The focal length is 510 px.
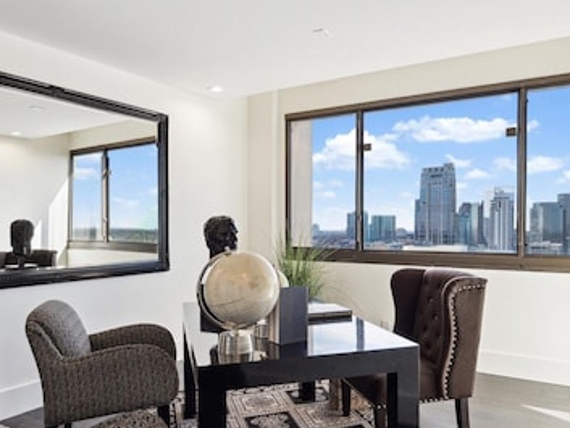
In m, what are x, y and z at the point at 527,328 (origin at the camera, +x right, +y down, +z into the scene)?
(1.89, 0.89, 3.86)

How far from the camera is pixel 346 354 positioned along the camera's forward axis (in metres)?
1.92

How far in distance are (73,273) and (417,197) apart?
289 centimetres

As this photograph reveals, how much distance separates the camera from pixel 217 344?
2.06 metres

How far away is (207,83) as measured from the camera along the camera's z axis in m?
4.50

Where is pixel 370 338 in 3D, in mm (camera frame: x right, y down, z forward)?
(372, 538, 2172)

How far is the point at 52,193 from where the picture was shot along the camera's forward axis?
365cm

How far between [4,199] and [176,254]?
5.25 feet

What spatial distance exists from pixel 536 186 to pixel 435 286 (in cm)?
158

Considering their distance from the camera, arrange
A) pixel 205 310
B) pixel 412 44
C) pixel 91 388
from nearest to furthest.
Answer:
1. pixel 205 310
2. pixel 91 388
3. pixel 412 44

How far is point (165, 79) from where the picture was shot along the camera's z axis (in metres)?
4.44

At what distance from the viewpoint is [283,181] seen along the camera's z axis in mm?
5379

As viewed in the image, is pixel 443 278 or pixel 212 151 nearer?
pixel 443 278

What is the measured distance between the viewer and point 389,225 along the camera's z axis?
475cm

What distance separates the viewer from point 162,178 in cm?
450

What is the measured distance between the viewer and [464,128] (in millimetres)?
4307

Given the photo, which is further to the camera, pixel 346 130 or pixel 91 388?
pixel 346 130

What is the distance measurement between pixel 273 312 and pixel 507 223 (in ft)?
8.58

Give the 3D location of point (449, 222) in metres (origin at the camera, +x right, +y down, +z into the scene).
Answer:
(1.43, 0.07, 4.36)

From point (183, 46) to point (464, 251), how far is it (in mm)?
2731

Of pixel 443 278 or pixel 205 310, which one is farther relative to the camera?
pixel 443 278

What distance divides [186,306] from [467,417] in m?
1.70

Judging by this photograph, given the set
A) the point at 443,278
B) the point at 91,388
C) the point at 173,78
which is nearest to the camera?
the point at 91,388
